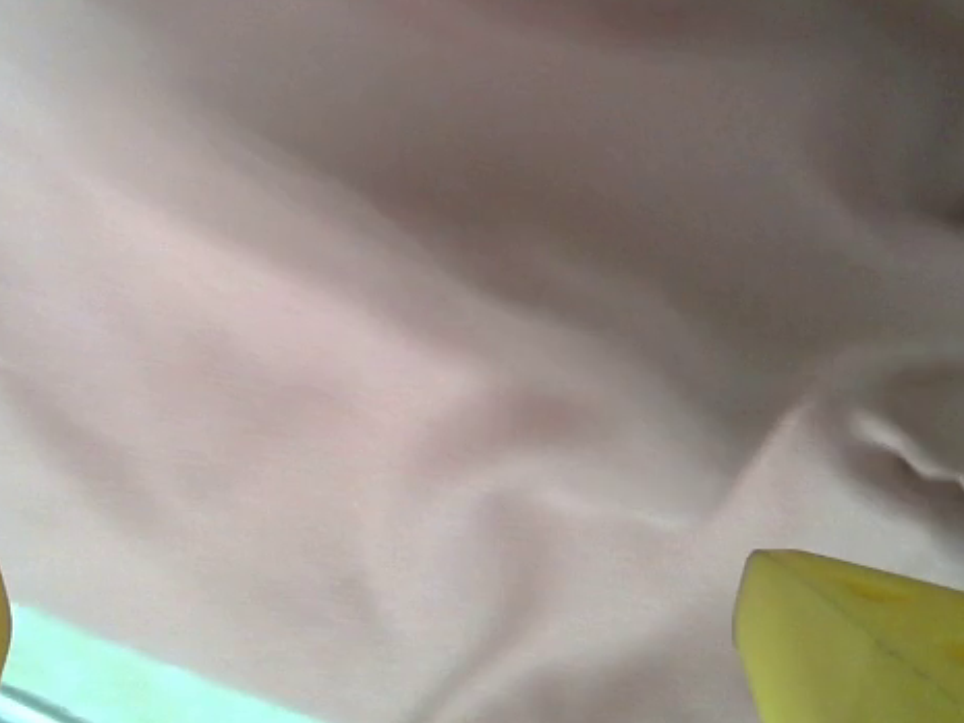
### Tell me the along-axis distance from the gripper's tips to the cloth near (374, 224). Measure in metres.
~0.065 m

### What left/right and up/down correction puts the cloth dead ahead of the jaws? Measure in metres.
Right by 0.001 m, then up by 0.019 m

